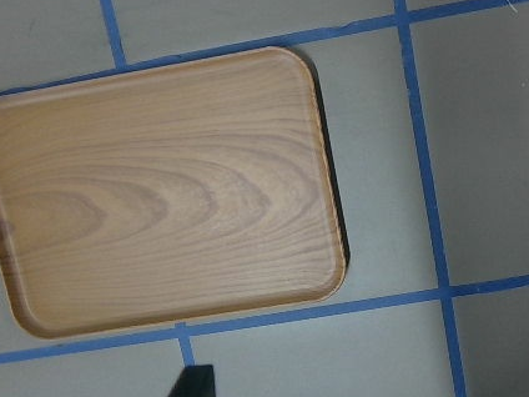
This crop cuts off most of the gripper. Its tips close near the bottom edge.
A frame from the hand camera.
The gripper's remaining advance to be level with the tray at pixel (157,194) is 349 mm.
Lining my fingers up with the tray takes a sideways move of 175 mm to the left.
